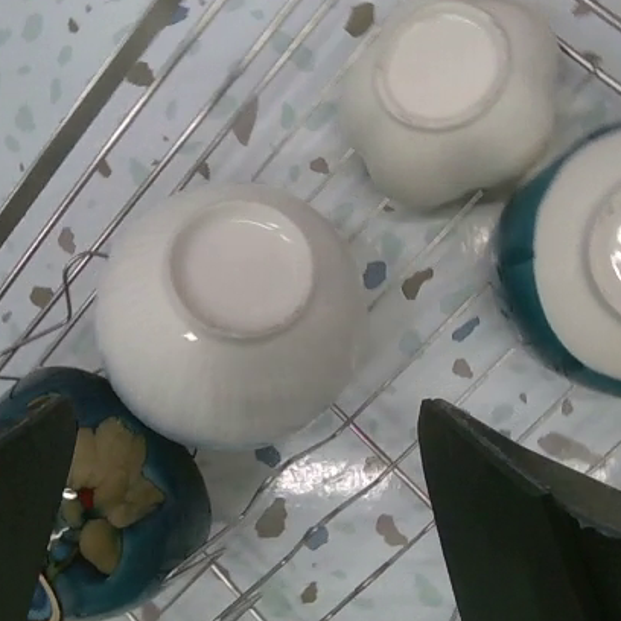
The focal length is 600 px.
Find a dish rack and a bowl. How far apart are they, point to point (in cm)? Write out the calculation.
Dish rack: pixel (318, 576), depth ≈ 32.1 cm
Bowl: pixel (233, 305), depth ≈ 20.8 cm
Offset across the image ≈ 15.1 cm
Depth offset = 32.1 - 20.8 = 11.3 cm
Distance = √(offset across the image² + depth offset²) = √(15.1² + 11.3²) = 18.9 cm
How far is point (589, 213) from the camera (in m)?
0.20
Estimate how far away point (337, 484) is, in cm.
31.8
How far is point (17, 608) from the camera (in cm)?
11.3
